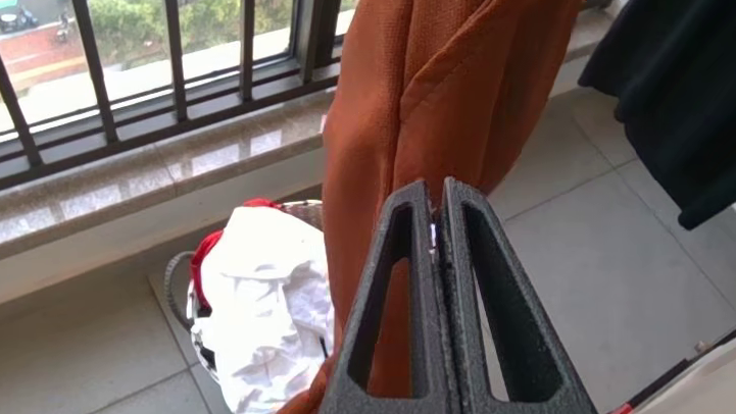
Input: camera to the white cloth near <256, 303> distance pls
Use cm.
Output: It's about 89.8 cm away.
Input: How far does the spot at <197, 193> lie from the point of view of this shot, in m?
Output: Approximately 1.124 m.
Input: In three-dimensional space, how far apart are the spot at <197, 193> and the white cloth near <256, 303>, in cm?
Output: I'd say 30.6 cm.
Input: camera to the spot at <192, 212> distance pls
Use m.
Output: Looks like 1.162 m.
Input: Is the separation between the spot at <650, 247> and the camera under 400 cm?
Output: yes
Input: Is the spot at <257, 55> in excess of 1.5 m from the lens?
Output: no
